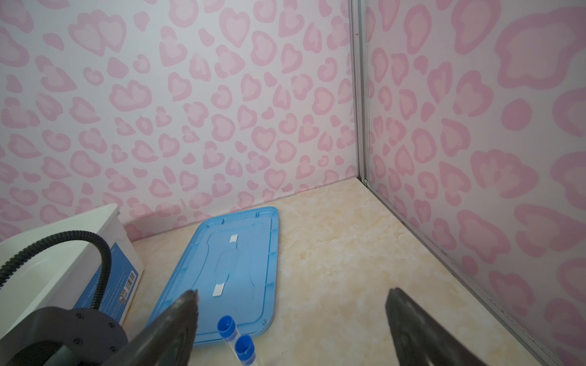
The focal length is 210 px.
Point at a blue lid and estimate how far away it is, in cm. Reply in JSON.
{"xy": [226, 266], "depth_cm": 46.8}
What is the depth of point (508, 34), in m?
0.254
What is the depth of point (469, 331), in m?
0.284
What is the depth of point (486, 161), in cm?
31.5
